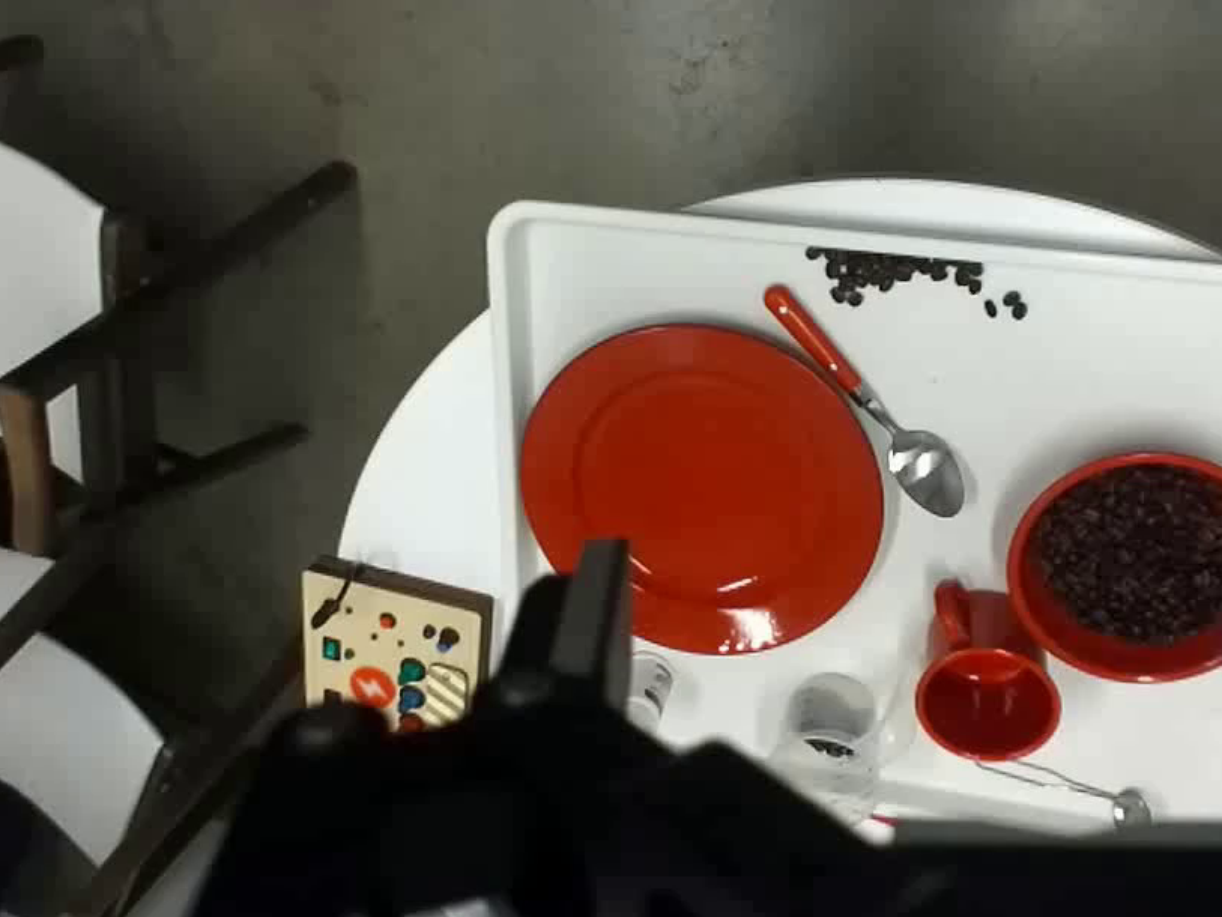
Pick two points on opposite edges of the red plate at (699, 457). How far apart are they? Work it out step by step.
True span: about 25.3 cm
Opposite edges: (565, 368), (843, 602)
Apparent span = sqrt((843 - 565)^2 + (602 - 368)^2) = 363 px
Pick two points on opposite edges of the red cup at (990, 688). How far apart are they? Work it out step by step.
True span: about 10.8 cm
Opposite edges: (977, 760), (1007, 600)
Apparent span = sqrt((1007 - 977)^2 + (760 - 600)^2) = 163 px
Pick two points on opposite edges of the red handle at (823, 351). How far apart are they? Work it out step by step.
True span: about 8.7 cm
Opposite edges: (769, 289), (856, 389)
Apparent span = sqrt((856 - 769)^2 + (389 - 289)^2) = 133 px
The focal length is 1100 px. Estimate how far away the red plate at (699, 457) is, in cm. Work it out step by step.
Depth = focal length * true span / apparent span = 1100 * 25.3 / 363 = 76.7 cm
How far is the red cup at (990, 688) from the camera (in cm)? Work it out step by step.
Depth = focal length * true span / apparent span = 1100 * 10.8 / 163 = 72.9 cm
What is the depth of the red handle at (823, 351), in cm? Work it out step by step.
Depth = focal length * true span / apparent span = 1100 * 8.7 / 133 = 72.0 cm
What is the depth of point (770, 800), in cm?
9.3
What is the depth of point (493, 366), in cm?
76.9
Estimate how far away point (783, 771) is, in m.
0.83
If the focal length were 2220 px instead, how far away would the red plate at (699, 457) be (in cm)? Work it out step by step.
Depth = focal length * true span / apparent span = 2220 * 25.3 / 363 = 154.7 cm
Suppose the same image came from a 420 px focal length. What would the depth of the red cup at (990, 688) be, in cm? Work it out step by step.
Depth = focal length * true span / apparent span = 420 * 10.8 / 163 = 27.8 cm
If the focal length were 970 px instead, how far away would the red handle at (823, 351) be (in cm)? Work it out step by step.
Depth = focal length * true span / apparent span = 970 * 8.7 / 133 = 63.5 cm
